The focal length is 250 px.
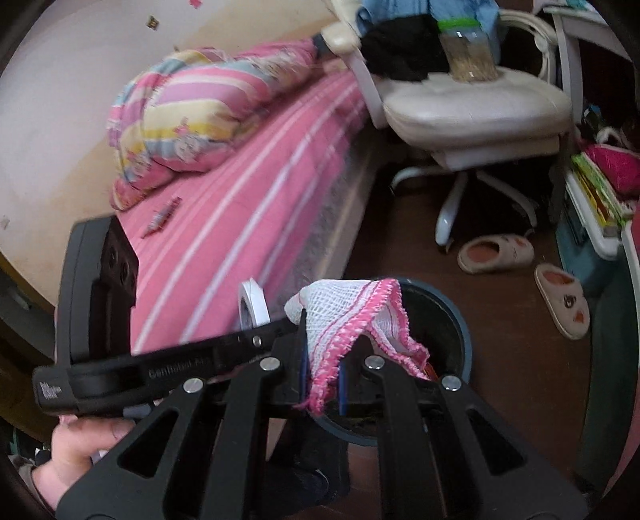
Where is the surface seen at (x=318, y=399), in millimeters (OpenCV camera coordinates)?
(-1, 48, 74)

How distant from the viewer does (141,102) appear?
1.638 ft

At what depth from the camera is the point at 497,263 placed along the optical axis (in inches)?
22.55

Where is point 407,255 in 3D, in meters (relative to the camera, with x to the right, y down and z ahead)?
(0.284, -0.005, 0.775)

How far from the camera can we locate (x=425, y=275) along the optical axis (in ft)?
2.310

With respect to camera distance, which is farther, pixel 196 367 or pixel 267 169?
pixel 267 169

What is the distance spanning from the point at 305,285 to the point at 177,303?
0.261 metres

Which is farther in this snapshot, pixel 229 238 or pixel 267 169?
pixel 267 169

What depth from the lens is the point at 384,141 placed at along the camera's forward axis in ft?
3.056

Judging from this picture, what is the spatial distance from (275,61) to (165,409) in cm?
95.8

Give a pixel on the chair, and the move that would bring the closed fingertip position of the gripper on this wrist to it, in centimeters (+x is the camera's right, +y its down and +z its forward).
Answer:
[477, 110], offset (29.5, -31.5, 20.7)

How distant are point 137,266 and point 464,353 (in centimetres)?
38.3

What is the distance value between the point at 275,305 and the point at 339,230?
266 millimetres

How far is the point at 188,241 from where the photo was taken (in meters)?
0.376

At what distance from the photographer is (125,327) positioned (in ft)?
0.380

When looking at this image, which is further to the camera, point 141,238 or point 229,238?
point 141,238

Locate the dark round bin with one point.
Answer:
(436, 352)

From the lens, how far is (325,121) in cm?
57.5

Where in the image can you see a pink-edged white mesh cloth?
(352, 316)

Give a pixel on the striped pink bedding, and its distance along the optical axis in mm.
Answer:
(248,208), 421 mm

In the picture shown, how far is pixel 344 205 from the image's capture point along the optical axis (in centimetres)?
63.5
